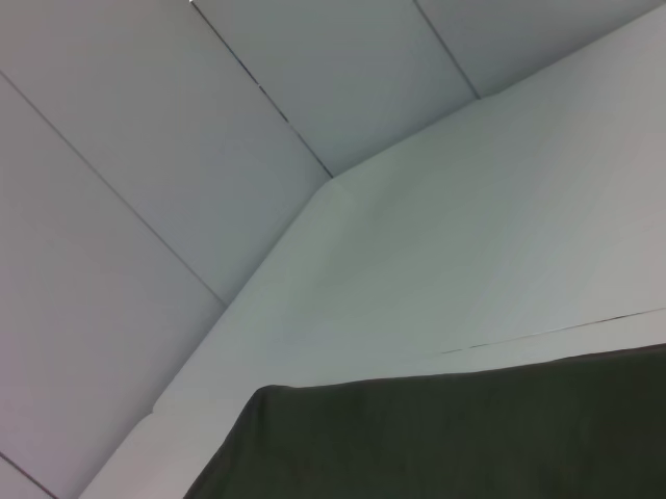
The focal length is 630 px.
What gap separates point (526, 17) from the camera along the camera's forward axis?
35.75 inches

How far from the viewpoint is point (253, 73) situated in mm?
1208

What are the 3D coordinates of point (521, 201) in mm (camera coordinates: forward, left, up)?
(647, -187, 53)

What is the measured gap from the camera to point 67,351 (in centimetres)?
89.1

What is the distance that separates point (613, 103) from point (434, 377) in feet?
1.265

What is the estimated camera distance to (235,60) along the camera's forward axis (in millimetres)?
1204

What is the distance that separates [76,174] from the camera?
94.9cm

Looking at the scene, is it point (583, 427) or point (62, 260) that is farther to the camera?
point (62, 260)

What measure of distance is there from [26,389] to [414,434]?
60.7 centimetres

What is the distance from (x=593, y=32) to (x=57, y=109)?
0.777 meters

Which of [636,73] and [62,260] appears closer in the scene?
[636,73]

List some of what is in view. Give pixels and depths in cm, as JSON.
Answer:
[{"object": "shirt", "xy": [447, 438], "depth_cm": 43.5}]

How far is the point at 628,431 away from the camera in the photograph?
0.343 meters

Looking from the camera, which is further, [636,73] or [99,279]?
[99,279]

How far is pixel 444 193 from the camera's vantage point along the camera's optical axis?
0.804 meters

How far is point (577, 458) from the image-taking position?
0.352 meters

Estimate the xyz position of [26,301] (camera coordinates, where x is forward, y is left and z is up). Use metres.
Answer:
(0.866, 0.424, -0.067)

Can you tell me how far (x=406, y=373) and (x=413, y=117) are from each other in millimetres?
672
